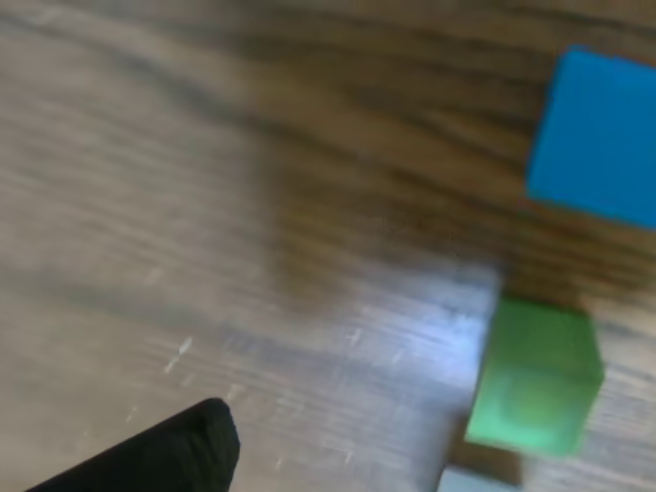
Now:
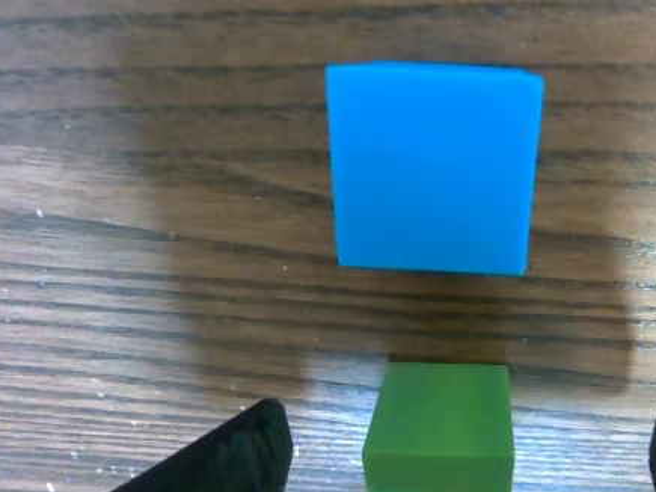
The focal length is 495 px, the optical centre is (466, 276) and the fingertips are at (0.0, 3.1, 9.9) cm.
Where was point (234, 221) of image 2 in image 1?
[416, 155]
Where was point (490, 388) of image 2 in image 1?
[581, 332]
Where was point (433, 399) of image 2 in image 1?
[538, 329]
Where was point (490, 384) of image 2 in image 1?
[579, 332]
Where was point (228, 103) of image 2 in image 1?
[442, 64]
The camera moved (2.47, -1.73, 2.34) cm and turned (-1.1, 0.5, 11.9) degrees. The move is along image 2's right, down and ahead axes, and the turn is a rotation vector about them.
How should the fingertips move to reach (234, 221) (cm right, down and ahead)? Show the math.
Match in image 1: (416, 155)
Lens distortion: small
Without the rotation = (416, 155) rotated by (1.1, -0.5, -11.9) degrees = (386, 158)
Shift in x = 386 − 234 = 152 px
Pixels from centre = 386 − 466 = -80 px
Depth = (focal length × move right − pixels from centre × move ahead) ÷ shift = (495 × 2.47 − (-80) × 2.34) ÷ 152 = (1222.65 − (-187.2)) ÷ 152 = 1409.85 ÷ 152 = 9.3 cm
Right of the camera = (x − centre x) × depth ÷ focal length = (234 − 466) × 9.3 ÷ 495 = -4.4 cm
Down from the camera = (y − centre y) × depth ÷ focal length = (221 − 276) × 9.3 ÷ 495 = -1.0 cm
From the fingertips = (right, down, depth) − fingertips = (-4.4, -1.0, 9.3) − (0.0, 3.1, 9.9) = (-4.4, -4.1, -0.6) cm
If I closed now, would that point be between the fingertips? no
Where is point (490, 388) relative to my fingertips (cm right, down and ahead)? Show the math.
Match in image 1: (581, 332)
Lens distortion: small
Without the rotation = (581, 332) rotated by (1.1, -0.5, -11.9) degrees = (584, 298)
Shift in x = 584 − 490 = 94 px
Pixels from centre = 584 − 466 = 118 px
Depth = (focal length × move right − pixels from centre × move ahead) ÷ shift = (495 × 2.47 − 118 × 2.34) ÷ 94 = (1222.65 − 276.12) ÷ 94 = 946.53 ÷ 94 = 10.1 cm
Right of the camera = (x − centre x) × depth ÷ focal length = (490 − 466) × 10.1 ÷ 495 = 0.5 cm
Down from the camera = (y − centre y) × depth ÷ focal length = (388 − 276) × 10.1 ÷ 495 = 2.3 cm
From the fingertips = (right, down, depth) − fingertips = (0.5, 2.3, 10.1) − (0.0, 3.1, 9.9) = (0.5, -0.8, 0.2) cm
If I closed now, would that point be between the fingertips? yes
